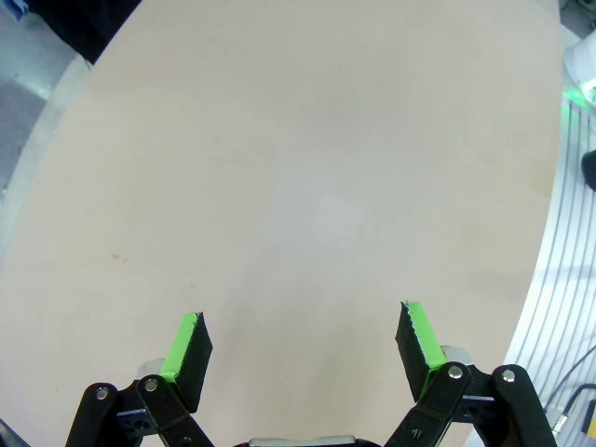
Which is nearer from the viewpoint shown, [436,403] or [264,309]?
[436,403]

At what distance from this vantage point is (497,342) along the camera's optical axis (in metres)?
0.308

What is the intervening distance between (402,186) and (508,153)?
150 mm

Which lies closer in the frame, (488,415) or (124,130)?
(488,415)

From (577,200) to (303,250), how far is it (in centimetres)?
54.3

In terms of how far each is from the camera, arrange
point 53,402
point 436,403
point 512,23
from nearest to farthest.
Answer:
point 436,403 < point 53,402 < point 512,23

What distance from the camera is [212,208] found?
33.3 centimetres

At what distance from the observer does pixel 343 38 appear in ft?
1.191

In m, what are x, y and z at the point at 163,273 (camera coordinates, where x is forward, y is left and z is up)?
(0.324, 0.137, -0.046)

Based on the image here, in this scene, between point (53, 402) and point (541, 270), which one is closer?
point (53, 402)

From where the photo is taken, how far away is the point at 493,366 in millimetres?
305

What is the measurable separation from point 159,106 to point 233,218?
0.537 ft

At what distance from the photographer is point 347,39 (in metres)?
0.363

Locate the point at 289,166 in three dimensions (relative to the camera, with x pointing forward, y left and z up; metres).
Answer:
(0.339, 0.009, 0.063)

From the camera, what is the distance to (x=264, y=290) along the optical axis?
1.053 feet

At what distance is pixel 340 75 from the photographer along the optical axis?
35.5cm

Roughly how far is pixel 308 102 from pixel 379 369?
0.941ft

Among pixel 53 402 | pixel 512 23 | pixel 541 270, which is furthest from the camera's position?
pixel 541 270

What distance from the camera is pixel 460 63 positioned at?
1.175 ft

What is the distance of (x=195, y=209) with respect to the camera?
333 mm

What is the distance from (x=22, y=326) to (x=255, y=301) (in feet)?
1.029

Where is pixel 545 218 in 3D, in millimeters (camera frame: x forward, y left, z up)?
(328, -296, 12)

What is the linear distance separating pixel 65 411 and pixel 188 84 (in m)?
0.426
